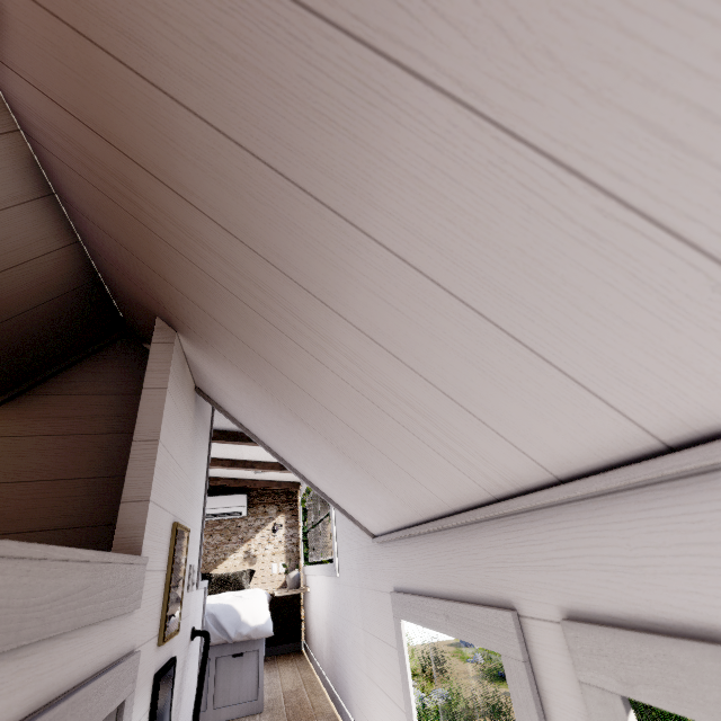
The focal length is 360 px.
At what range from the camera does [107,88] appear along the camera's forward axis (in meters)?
0.77

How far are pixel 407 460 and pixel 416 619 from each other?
30.7 inches

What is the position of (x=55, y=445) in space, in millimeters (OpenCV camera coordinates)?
(-1506, 420, 1781)

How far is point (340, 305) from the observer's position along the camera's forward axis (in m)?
0.79

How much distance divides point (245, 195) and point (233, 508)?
5679 mm

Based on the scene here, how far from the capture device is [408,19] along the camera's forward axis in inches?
15.4

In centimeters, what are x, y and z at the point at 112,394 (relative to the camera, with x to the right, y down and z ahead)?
(-135, 19, 196)

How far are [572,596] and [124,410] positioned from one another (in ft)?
6.86

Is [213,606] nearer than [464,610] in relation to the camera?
No

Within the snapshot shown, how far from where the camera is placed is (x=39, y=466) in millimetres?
1723

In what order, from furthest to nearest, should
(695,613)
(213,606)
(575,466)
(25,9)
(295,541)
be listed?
1. (295,541)
2. (213,606)
3. (25,9)
4. (575,466)
5. (695,613)

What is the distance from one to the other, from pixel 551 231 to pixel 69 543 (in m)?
2.16

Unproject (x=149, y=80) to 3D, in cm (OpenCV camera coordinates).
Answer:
(-40, -53, 68)

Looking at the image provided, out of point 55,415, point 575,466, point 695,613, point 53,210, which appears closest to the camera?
point 695,613

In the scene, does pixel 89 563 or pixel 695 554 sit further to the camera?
pixel 89 563

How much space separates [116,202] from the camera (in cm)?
112

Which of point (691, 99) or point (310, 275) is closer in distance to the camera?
point (691, 99)

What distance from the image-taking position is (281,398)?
1.40 metres

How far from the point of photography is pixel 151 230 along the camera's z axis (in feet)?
3.61

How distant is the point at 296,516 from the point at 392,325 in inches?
229

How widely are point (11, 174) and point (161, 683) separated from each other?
1974 mm

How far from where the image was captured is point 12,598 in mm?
561

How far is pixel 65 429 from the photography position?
1.83 m
